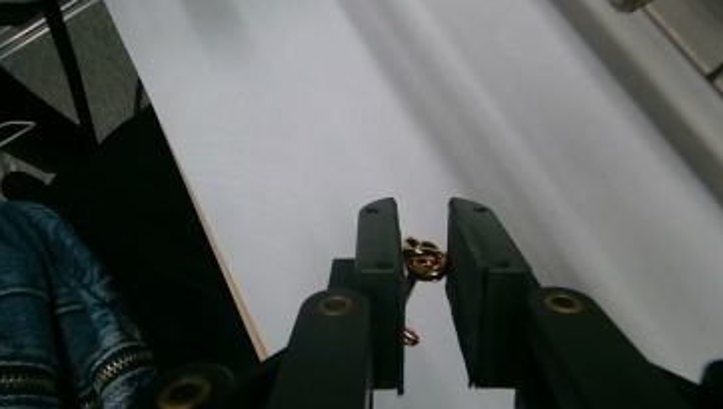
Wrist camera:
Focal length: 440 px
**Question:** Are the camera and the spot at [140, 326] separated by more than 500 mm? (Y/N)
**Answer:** N

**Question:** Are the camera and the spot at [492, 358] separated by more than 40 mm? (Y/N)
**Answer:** Y

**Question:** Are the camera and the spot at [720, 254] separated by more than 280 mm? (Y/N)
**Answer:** N

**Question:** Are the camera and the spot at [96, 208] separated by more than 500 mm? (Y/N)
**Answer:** N

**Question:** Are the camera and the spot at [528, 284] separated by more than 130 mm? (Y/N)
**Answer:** N

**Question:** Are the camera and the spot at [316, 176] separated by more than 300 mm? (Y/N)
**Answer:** N

